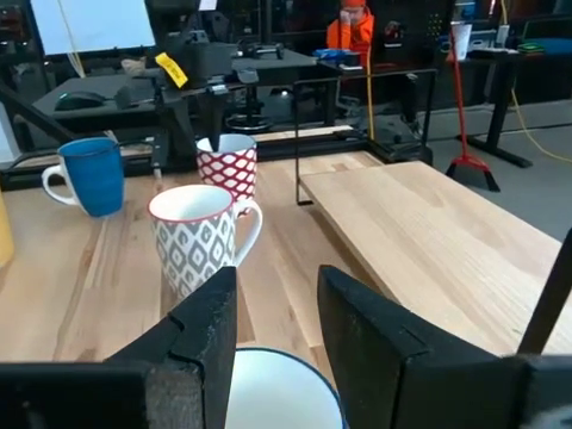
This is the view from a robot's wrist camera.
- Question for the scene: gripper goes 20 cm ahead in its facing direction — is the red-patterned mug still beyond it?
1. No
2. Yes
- 2. Yes
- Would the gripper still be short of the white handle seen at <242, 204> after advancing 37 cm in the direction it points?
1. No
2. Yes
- 1. No
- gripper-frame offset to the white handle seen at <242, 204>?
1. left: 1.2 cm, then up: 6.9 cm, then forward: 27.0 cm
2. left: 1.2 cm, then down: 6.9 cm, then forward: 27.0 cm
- 2. left: 1.2 cm, then down: 6.9 cm, then forward: 27.0 cm
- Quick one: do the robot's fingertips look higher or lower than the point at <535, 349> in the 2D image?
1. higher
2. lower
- 1. higher
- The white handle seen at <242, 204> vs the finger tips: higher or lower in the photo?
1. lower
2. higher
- 2. higher
